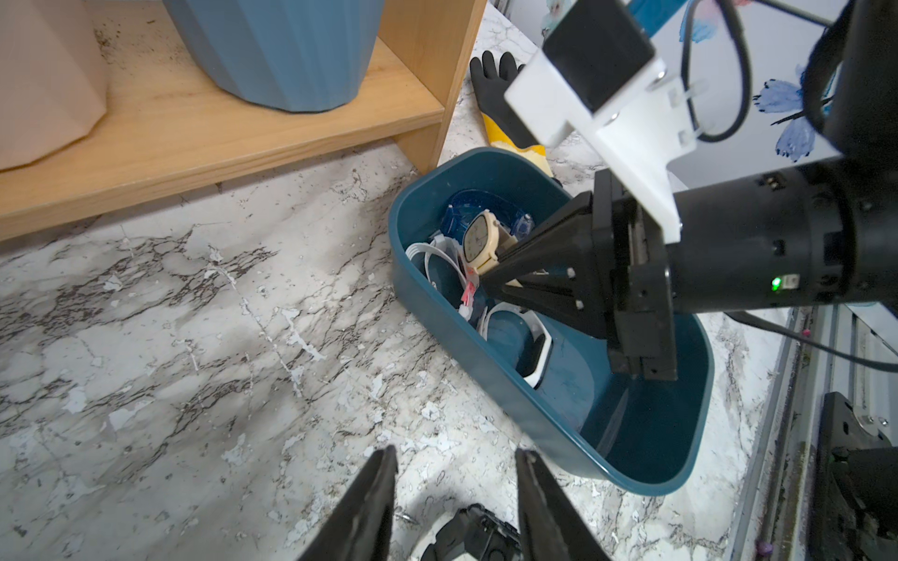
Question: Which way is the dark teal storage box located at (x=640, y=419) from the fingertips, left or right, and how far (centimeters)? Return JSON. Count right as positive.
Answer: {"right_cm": 14.7}

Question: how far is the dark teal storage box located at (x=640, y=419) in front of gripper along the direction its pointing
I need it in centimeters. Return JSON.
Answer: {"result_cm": 11.3}

